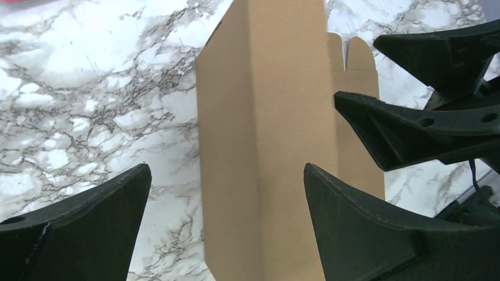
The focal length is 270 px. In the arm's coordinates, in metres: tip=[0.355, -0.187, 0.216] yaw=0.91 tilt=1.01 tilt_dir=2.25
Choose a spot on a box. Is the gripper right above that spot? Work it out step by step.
Box: pixel (267, 88)
Going straight down, the gripper lands at: (178, 164)
Gap right in the picture ≈ 0.033 m
Gap up in the picture ≈ 0.052 m
Picture right, in the arm's axes = (cos(yaw), sin(yaw)) = (cos(0.91), sin(0.91)) = (0.614, 0.790)
Picture up, in the arm's axes = (-sin(yaw), cos(yaw)) = (-0.790, 0.614)
Move = gap right × picture right + gap up × picture up = 0.033 × (0.614, 0.790) + 0.052 × (-0.790, 0.614) = (-0.021, 0.058) m
Target = tip + move = (0.355, -0.187) + (-0.021, 0.058) = (0.334, -0.129) m
Distance to move = √((-0.021)² + 0.058²) = 0.062 m
Lined up (within 0.02 m)? 0.062 ≥ 0.02, so no
